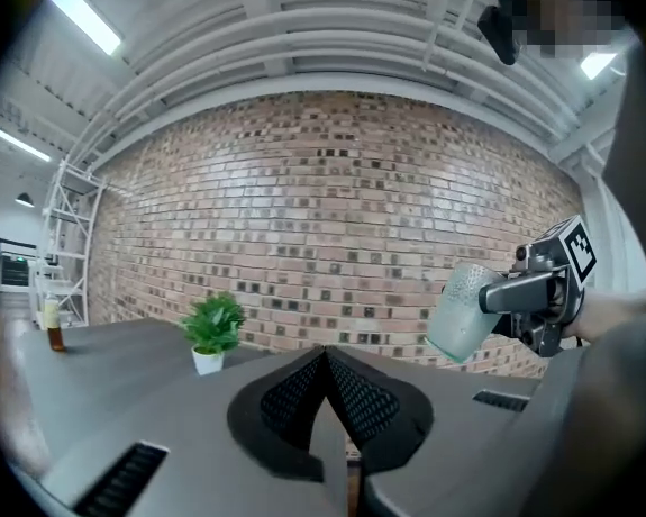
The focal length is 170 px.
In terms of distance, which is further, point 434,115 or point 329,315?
point 434,115

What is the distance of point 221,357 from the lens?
0.473 meters

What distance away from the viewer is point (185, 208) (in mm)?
842

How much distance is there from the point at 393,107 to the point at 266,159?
86.9 centimetres

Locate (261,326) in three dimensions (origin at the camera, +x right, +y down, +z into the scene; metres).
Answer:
(-0.288, 0.316, 0.733)

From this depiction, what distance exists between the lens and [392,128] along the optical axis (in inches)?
31.58

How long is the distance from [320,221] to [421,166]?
625 mm

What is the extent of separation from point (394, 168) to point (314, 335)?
35.65 inches

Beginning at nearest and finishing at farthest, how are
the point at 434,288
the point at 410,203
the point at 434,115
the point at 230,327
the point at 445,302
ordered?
the point at 445,302 → the point at 230,327 → the point at 434,288 → the point at 410,203 → the point at 434,115

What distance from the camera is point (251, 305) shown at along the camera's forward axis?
74.7 centimetres

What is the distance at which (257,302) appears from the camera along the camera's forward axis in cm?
74.6

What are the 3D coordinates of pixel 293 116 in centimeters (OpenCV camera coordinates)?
(-18.3, -87.6, 85.9)

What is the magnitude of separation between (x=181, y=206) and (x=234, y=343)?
0.913 metres

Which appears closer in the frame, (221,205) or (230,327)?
(230,327)

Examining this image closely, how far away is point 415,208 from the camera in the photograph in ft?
2.421

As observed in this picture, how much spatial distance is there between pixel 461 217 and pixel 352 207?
577mm

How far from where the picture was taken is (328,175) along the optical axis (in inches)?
31.09

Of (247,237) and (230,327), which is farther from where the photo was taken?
(247,237)

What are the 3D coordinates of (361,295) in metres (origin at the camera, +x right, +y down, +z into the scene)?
(0.165, 0.159, 0.713)

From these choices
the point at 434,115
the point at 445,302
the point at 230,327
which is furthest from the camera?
the point at 434,115

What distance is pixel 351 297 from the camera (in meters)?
0.716

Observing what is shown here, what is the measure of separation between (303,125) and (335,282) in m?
0.910

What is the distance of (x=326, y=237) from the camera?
75.4cm
